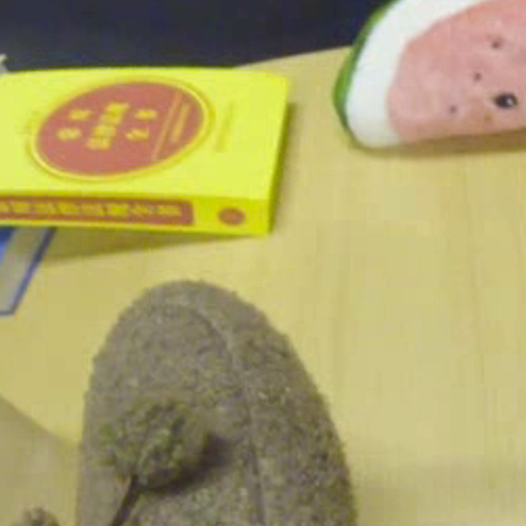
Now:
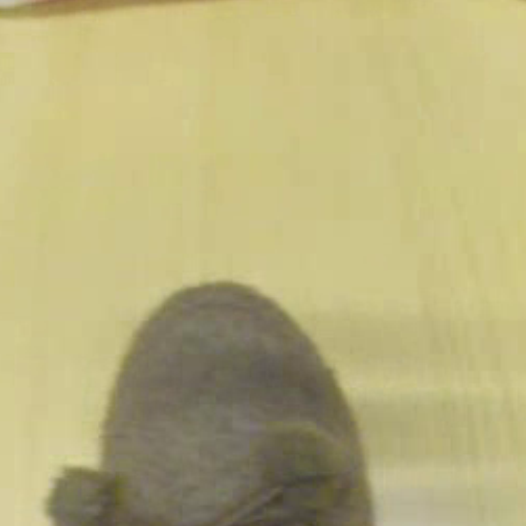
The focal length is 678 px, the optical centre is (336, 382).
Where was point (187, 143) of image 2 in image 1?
out of view
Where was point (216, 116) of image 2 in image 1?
out of view
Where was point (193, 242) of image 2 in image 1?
out of view
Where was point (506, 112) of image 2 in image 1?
out of view
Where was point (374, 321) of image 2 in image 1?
out of view
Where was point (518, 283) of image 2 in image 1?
out of view
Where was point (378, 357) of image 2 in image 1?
out of view
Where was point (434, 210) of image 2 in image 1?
out of view
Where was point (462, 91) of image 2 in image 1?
out of view
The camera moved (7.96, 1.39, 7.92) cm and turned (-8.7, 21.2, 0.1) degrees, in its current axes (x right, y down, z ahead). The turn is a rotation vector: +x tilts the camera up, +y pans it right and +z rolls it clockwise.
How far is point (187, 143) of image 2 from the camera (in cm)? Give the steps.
In image 1: out of view, so can't triangulate
Estimated depth: about 30.5 cm
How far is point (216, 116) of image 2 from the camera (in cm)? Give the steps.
In image 1: out of view, so can't triangulate
Estimated depth: about 31.4 cm
